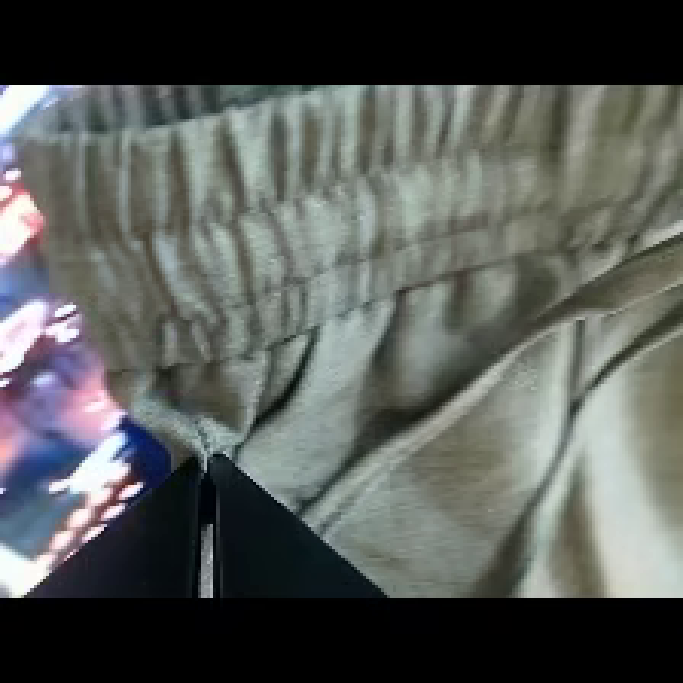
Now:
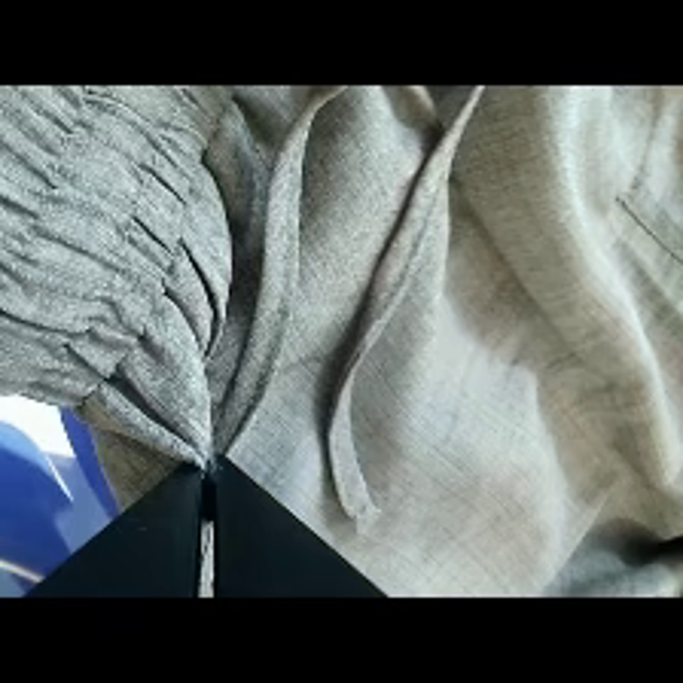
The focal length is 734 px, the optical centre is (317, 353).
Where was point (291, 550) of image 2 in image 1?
on the gripper
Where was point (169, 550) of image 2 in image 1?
on the gripper
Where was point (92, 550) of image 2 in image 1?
on the gripper
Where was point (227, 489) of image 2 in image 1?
on the gripper
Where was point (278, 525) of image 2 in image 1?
on the gripper
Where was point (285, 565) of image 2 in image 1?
on the gripper
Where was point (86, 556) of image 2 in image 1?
on the gripper
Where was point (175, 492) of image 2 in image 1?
on the gripper
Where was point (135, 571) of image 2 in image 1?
on the gripper
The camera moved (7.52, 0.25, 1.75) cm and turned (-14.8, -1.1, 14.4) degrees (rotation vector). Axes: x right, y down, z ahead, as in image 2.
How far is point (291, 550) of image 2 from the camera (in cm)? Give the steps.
Match in image 1: it moves with the camera, so can't triangulate
Depth ≈ 11.3 cm
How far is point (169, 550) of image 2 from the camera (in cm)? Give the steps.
Match in image 1: it moves with the camera, so can't triangulate
Depth ≈ 11.3 cm
